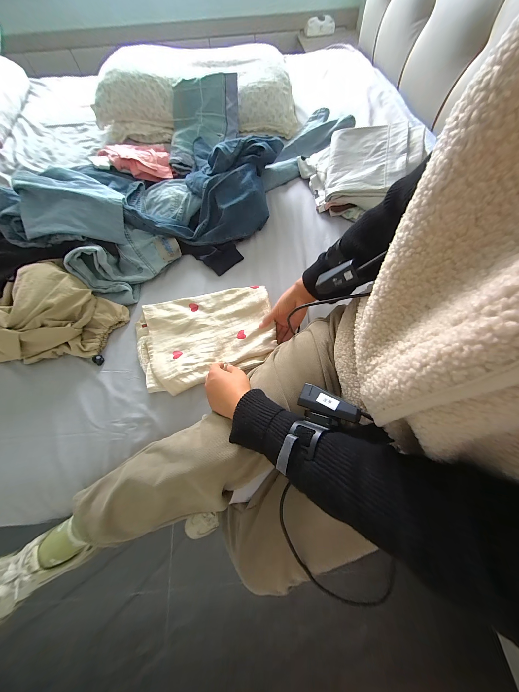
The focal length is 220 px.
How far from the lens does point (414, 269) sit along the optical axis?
162 mm

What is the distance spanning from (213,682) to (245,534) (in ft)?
2.279

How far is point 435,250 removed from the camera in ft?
0.498

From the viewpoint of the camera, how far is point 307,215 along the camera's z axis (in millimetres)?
694

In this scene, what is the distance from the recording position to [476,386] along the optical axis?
0.110 metres

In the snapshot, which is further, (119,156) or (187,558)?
(187,558)

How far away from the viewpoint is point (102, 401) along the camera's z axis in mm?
466

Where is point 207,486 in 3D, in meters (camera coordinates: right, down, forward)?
(-0.075, 0.204, 0.318)

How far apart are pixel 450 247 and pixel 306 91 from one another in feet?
5.323

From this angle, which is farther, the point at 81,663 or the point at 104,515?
the point at 81,663

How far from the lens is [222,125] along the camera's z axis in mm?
828

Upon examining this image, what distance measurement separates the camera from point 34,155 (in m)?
0.835

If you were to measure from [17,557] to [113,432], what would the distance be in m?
0.233

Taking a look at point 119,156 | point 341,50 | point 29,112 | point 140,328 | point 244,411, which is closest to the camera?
point 244,411

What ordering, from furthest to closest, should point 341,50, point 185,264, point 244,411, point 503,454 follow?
point 341,50
point 185,264
point 244,411
point 503,454

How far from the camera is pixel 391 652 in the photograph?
63.2 cm

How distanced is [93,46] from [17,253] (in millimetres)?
2015

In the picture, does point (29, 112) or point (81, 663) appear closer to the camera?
point (81, 663)

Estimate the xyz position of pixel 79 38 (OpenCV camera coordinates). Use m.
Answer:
(-1.153, -1.968, 1.401)

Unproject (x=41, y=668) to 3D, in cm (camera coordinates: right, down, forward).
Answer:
(-67.5, 99.9, 67.8)

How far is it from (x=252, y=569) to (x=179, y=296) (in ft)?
1.961

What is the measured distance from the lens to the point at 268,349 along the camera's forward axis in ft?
1.575

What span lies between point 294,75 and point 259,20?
0.875 metres
